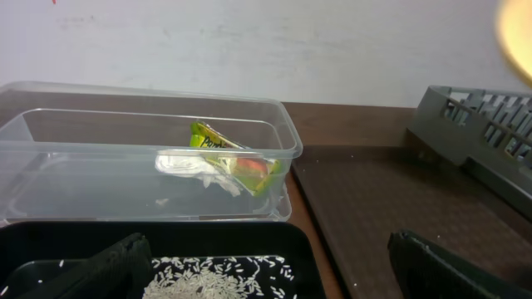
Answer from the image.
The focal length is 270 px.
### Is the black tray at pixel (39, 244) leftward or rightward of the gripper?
Left

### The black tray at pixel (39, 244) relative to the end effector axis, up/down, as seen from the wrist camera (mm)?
Down by 105 millimeters

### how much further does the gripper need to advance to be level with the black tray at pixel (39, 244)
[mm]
102 millimeters

